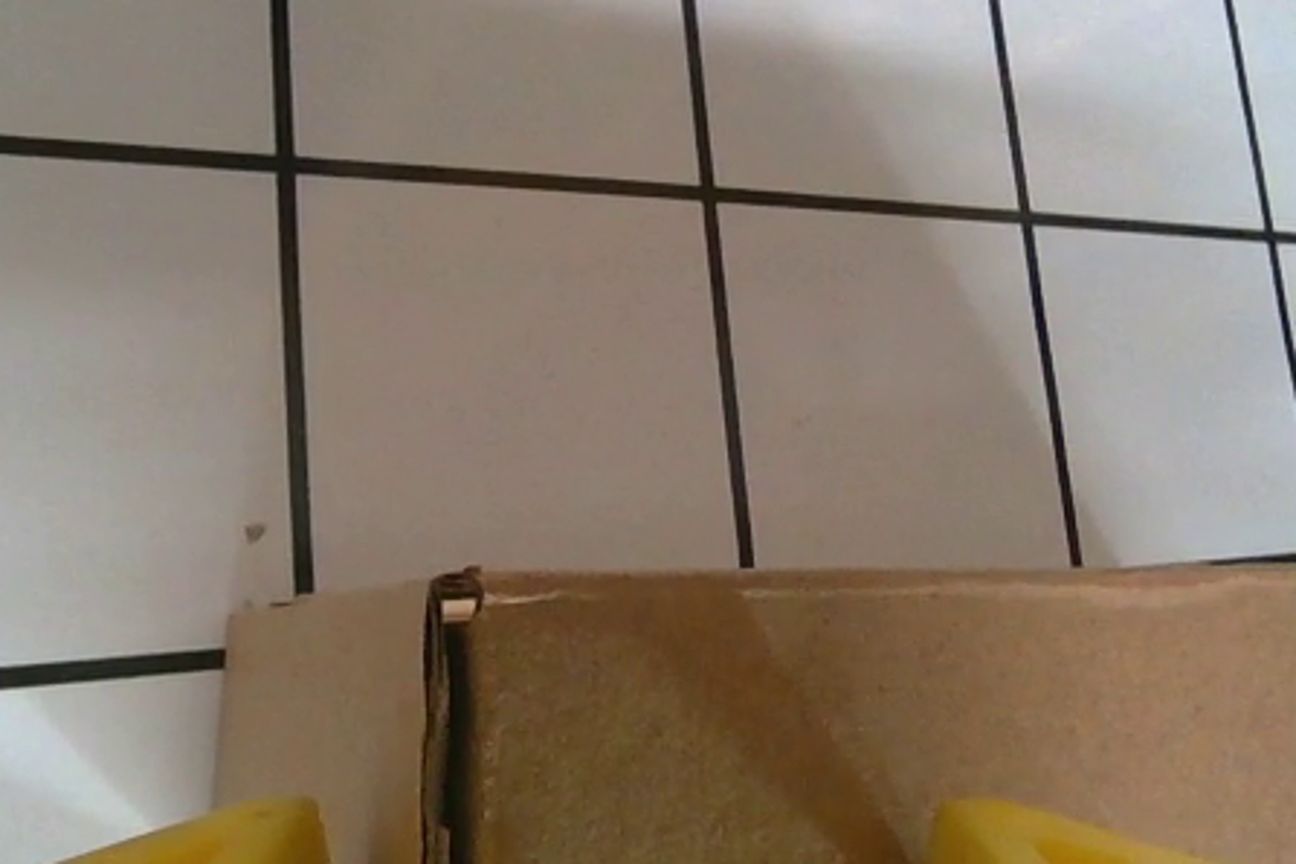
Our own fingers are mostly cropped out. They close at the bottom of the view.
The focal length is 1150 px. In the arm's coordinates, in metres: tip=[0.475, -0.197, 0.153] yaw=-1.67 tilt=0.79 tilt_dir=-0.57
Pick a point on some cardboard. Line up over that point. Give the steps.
Cardboard: at (1080, 659)
Spot straight below the gripper: (623, 853)
Error right in the image ~ 0.040 m
Error up in the image ~ 0.016 m
Image right, in the arm's axes = (cos(yaw), sin(yaw)) = (cos(-1.67), sin(-1.67)) = (-0.099, -0.995)
Image up, in the arm's axes = (-sin(yaw), cos(yaw)) = (0.995, -0.099)
Move = error right * image right + error up * image up = 0.040 * (-0.099, -0.995) + 0.016 * (0.995, -0.099) = (0.012, -0.041) m
New position = tip + move = (0.475, -0.197) + (0.012, -0.041) = (0.487, -0.238) m
Length of the move = sqrt(0.012**2 + (-0.041)**2) = 0.043 m
Lined up already (within 0.02 m)? 0.043 >= 0.02, so no
